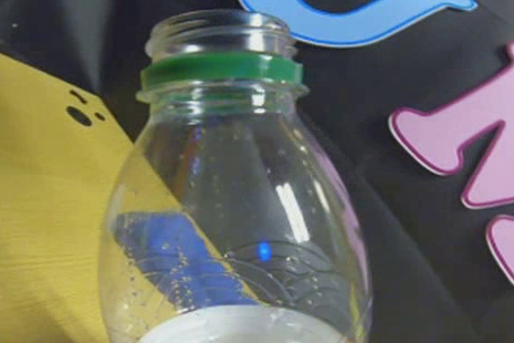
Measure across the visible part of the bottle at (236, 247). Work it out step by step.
Physical span ≈ 6.0 cm
Endpoints: (101, 247), (363, 247)
Span in pixels = 363 − 101 = 262 px
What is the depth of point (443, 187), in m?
0.420
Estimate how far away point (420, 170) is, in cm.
42.8
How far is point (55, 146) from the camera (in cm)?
33.2
